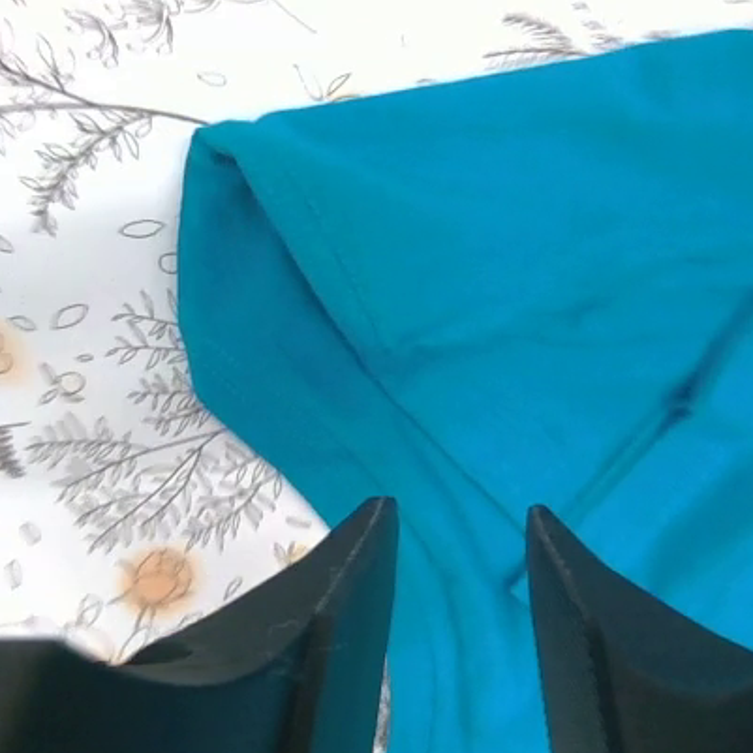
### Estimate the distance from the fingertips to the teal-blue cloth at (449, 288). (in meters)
Approximately 0.078m

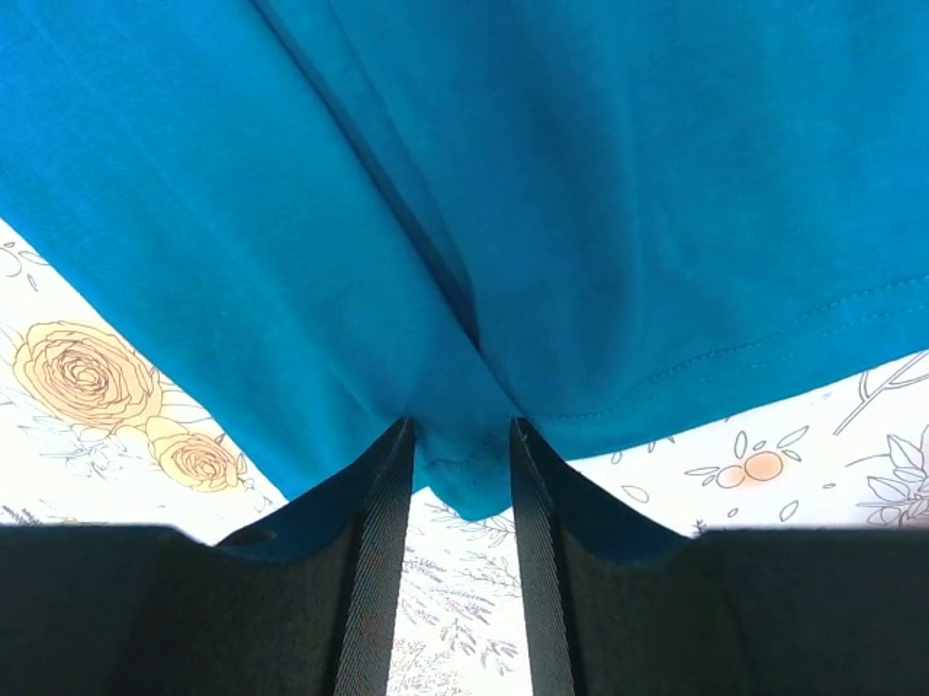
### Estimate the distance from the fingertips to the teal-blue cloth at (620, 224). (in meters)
Approximately 0.064m

